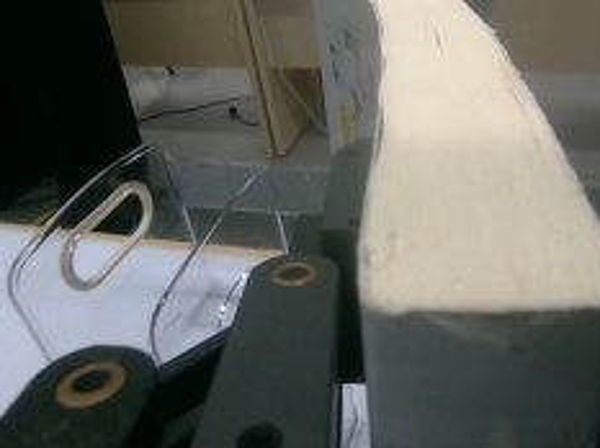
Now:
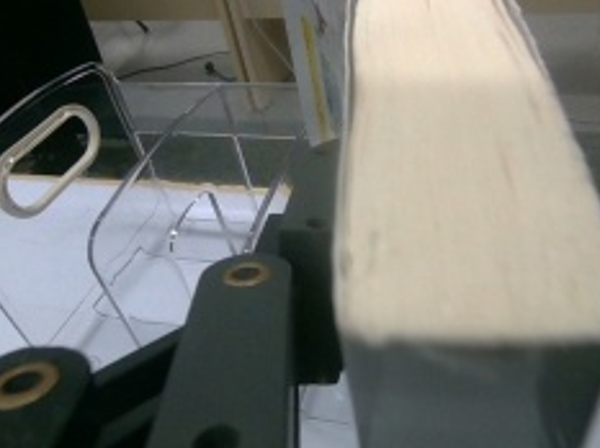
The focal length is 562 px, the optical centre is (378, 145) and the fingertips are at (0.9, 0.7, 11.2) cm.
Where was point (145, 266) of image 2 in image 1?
[186, 330]
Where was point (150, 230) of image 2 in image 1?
[192, 296]
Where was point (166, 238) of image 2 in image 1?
[207, 304]
